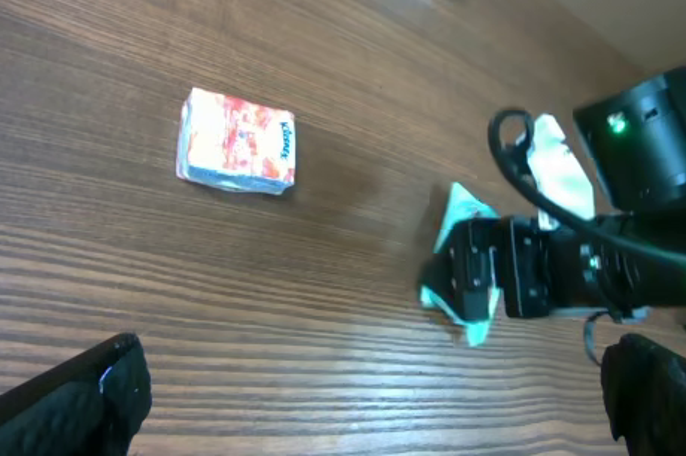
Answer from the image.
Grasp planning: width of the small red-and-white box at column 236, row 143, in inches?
2.9
